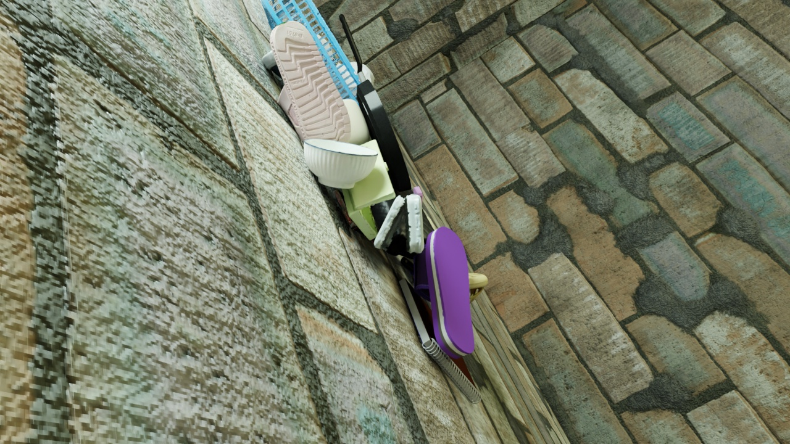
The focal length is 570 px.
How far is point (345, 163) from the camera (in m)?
0.871
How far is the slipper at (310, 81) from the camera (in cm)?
96.4
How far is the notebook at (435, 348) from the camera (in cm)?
104.1
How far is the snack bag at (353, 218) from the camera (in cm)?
99.9
